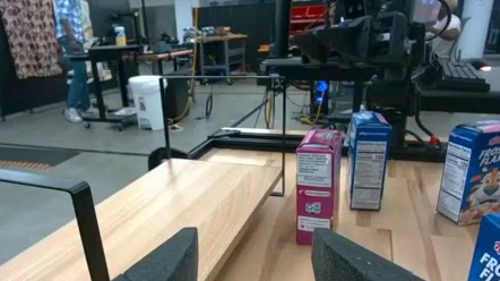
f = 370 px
Prompt: Let's figure out how wide the pink Raisin Bran cereal box seen at (321, 146) is.
A. 1.7 inches
B. 1.1 inches
Response: A.

Prompt: How do the pink Raisin Bran cereal box seen at (321, 146) and the keyboard seen at (459, 78) compare, which is closer to the camera?
A. the keyboard
B. the pink Raisin Bran cereal box
Response: B.

Prompt: What's the as-the-crow-flies distance from the keyboard seen at (459, 78) to the pink Raisin Bran cereal box seen at (321, 146)?
A. 45.2 inches
B. 31.7 inches
Response: B.

